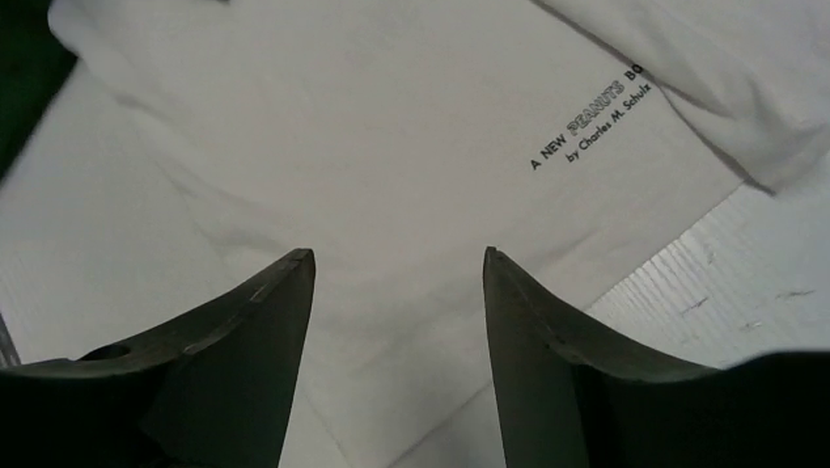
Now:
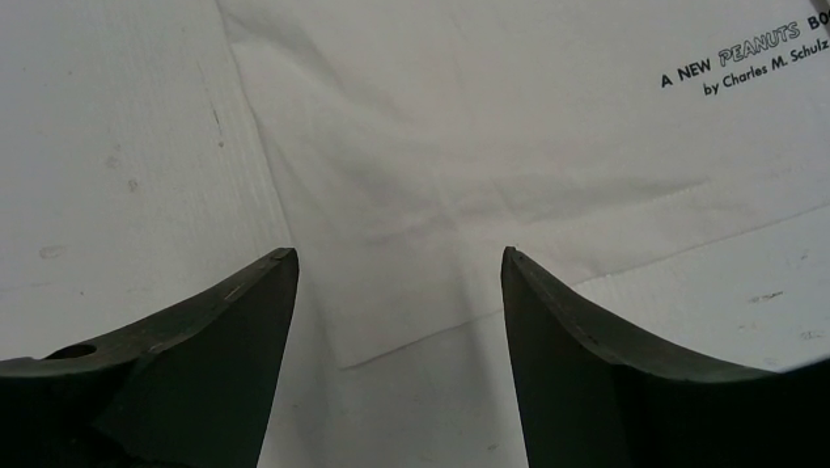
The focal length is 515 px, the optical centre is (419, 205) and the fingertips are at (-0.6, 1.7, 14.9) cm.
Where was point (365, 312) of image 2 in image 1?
[370, 431]
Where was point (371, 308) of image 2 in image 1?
[373, 427]
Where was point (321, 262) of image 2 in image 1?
[325, 400]
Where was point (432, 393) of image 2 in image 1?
out of view
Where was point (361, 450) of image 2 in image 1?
out of view
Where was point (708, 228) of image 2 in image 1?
[616, 267]
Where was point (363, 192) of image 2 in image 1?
[339, 335]
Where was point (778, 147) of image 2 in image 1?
[644, 181]
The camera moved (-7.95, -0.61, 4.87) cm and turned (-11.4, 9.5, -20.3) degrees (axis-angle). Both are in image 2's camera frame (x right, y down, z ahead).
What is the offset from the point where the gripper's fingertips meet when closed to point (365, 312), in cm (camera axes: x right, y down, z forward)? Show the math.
Same point in image 1: (370, 431)
Lens distortion: small
With the camera's turn undone = (370, 431) rotated by (11.4, -9.5, 20.3) degrees = (231, 281)
Shift in x = 231 − 365 = -134 px
Pixels from centre = 231 − 419 = -188 px
Depth = (focal length × move right − pixels from centre × move ahead) ÷ shift = (515 × (-7.95) − (-188) × 4.87) ÷ (-134) = (-4094.25 − (-915.56)) ÷ (-134) = -3178.69 ÷ (-134) = 23.7 cm
Right of the camera = (x − centre x) × depth ÷ focal length = (365 − 419) × 23.7 ÷ 515 = -2.5 cm
Down from the camera = (y − centre y) × depth ÷ focal length = (312 − 205) × 23.7 ÷ 515 = 4.9 cm
From the fingertips = (right, down, depth) − fingertips = (-2.5, 4.9, 23.7) − (-0.6, 1.7, 14.9) = (-1.9, 3.2, 8.8) cm
Would closing now pinch that exact spot? no
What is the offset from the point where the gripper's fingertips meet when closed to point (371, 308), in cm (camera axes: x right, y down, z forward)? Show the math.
Same point in image 1: (373, 427)
Lens distortion: small
With the camera's turn undone = (373, 427) rotated by (11.4, -9.5, 20.3) degrees = (236, 278)
Shift in x = 236 − 371 = -135 px
Pixels from centre = 236 − 419 = -183 px
Depth = (focal length × move right − pixels from centre × move ahead) ÷ shift = (515 × (-7.95) − (-183) × 4.87) ÷ (-135) = (-4094.25 − (-891.21)) ÷ (-135) = -3203.04 ÷ (-135) = 23.7 cm
Right of the camera = (x − centre x) × depth ÷ focal length = (371 − 419) × 23.7 ÷ 515 = -2.2 cm
Down from the camera = (y − centre y) × depth ÷ focal length = (308 − 205) × 23.7 ÷ 515 = 4.7 cm
From the fingertips = (right, down, depth) − fingertips = (-2.2, 4.7, 23.7) − (-0.6, 1.7, 14.9) = (-1.6, 3.0, 8.8) cm
Would closing now pinch that exact spot? no
